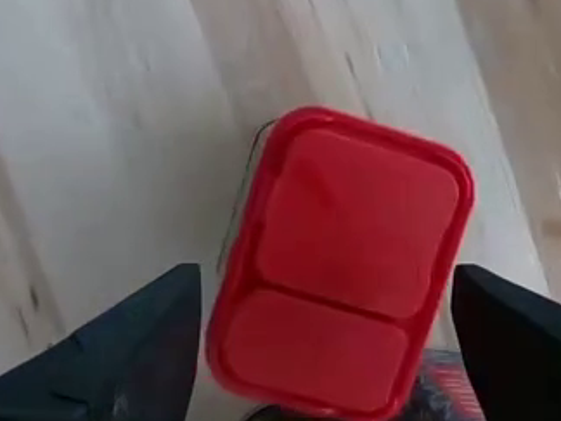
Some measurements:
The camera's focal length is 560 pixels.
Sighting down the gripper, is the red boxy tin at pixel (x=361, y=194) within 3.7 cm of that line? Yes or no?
yes
